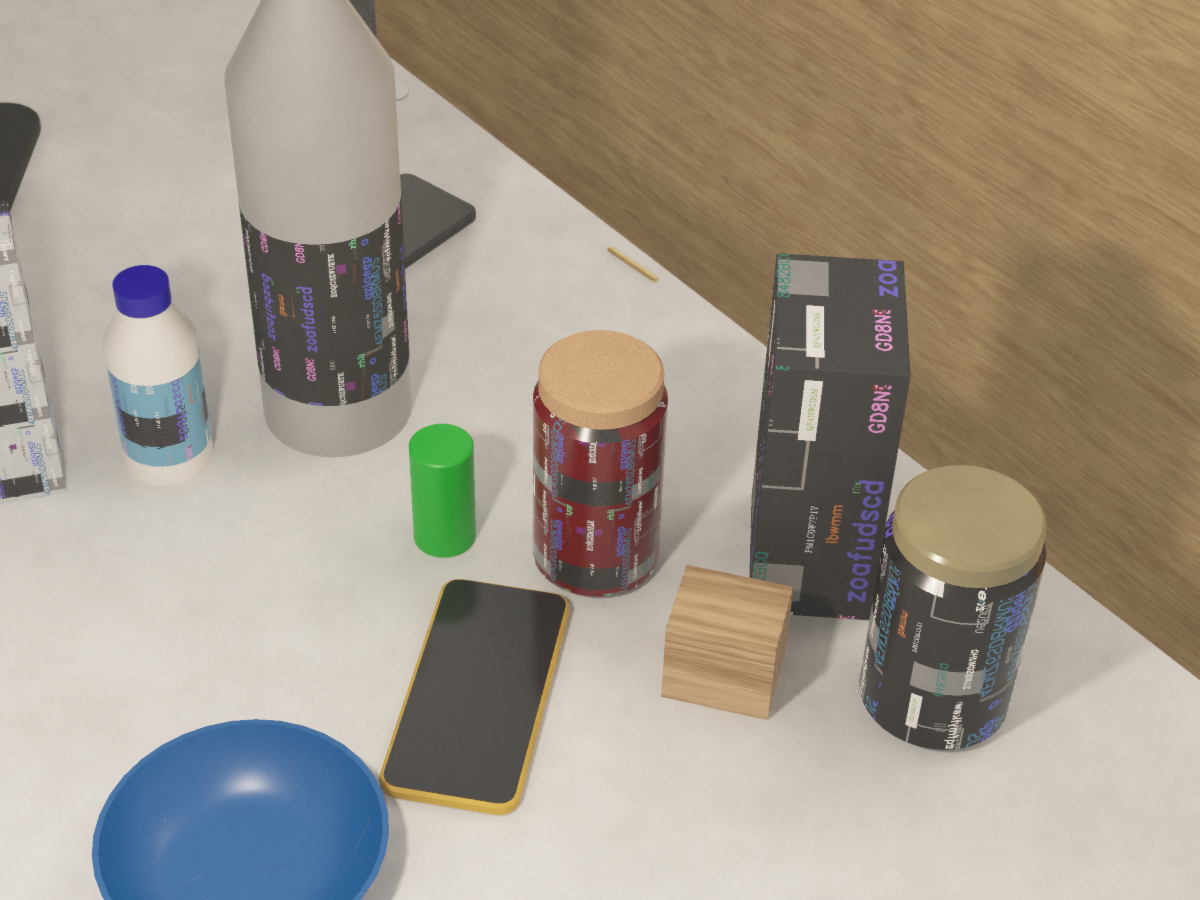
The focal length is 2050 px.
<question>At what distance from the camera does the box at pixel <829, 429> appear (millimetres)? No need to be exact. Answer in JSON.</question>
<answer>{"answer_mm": 1016}</answer>
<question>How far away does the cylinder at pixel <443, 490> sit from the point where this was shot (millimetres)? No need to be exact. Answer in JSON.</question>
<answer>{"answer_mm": 1099}</answer>
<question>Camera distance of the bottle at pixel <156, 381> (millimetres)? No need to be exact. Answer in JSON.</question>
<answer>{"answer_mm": 1119}</answer>
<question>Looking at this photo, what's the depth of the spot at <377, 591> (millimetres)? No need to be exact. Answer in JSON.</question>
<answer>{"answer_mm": 1117}</answer>
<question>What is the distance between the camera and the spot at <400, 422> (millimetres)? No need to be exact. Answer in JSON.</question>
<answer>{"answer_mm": 1206}</answer>
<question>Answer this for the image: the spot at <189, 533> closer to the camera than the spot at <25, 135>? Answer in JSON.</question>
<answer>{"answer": true}</answer>
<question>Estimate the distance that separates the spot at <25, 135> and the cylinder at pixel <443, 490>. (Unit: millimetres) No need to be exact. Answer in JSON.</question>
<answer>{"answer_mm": 495}</answer>
